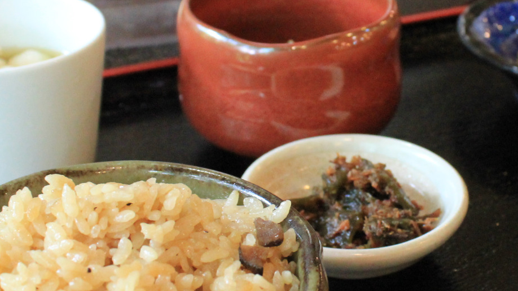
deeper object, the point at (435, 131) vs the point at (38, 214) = The point at (435, 131).
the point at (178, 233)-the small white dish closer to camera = The point at (178, 233).
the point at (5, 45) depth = 48.2 cm.
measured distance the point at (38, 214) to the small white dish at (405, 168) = 15.4 cm.
